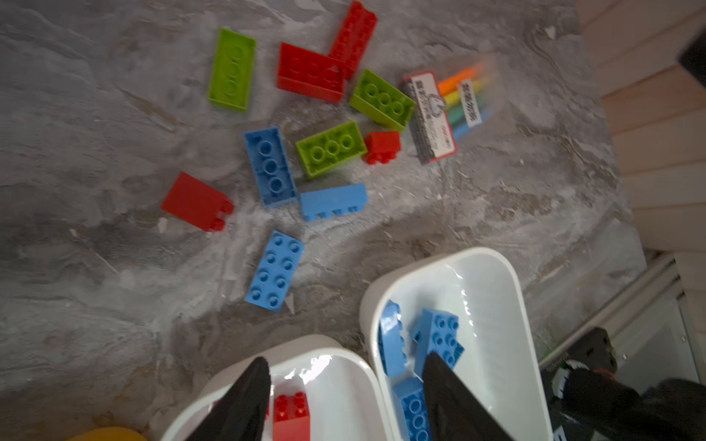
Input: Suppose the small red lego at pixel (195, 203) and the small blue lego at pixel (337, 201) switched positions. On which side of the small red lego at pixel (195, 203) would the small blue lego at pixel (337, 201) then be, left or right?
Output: left
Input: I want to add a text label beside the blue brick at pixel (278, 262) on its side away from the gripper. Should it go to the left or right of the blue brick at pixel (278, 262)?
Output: left
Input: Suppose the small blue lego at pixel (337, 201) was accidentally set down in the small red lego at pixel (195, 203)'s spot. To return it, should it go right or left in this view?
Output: right
